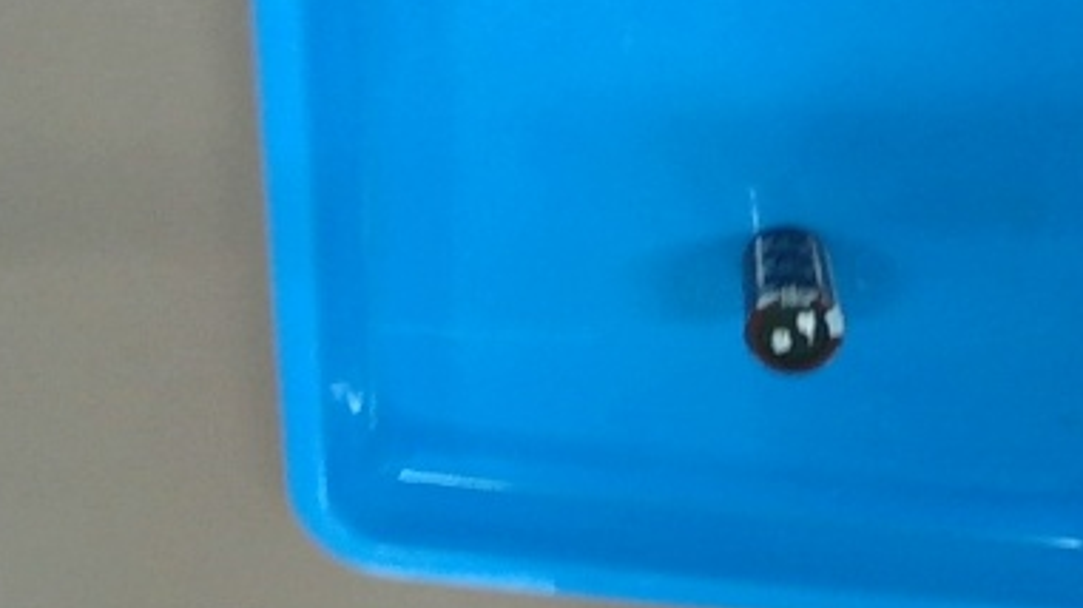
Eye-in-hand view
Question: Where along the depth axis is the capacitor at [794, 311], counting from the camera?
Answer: 0.33 m

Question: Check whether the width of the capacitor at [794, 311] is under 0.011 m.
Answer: no

